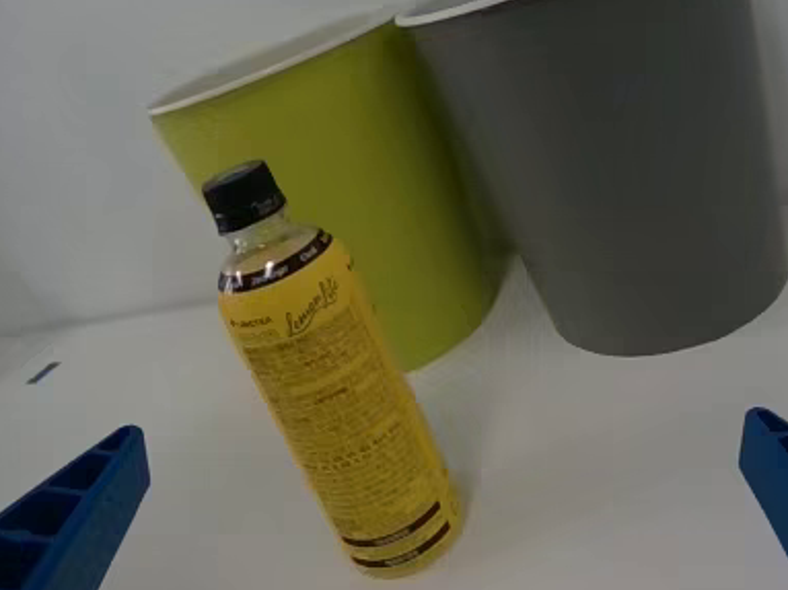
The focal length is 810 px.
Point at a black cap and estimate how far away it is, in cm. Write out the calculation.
Pixel: (247, 194)
Opposite edges: (211, 211), (272, 181)
Size in pixels = sqrt((272 - 211)**2 + (211 - 181)**2) = 68 px
Actual size ~ 2.9 cm
Depth = focal length * actual size / size in pixels = 810 * 2.9 / 68 = 34.5 cm
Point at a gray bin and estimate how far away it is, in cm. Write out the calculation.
Pixel: (622, 120)
Opposite edges: (496, 200), (760, 91)
Size in pixels = sqrt((760 - 496)**2 + (200 - 91)**2) = 286 px
Actual size ~ 16.0 cm
Depth = focal length * actual size / size in pixels = 810 * 16.0 / 286 = 45.3 cm
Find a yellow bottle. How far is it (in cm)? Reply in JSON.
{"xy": [299, 313], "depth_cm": 33.8}
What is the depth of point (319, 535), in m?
0.437
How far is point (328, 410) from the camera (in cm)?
35.2
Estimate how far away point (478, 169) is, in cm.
49.2
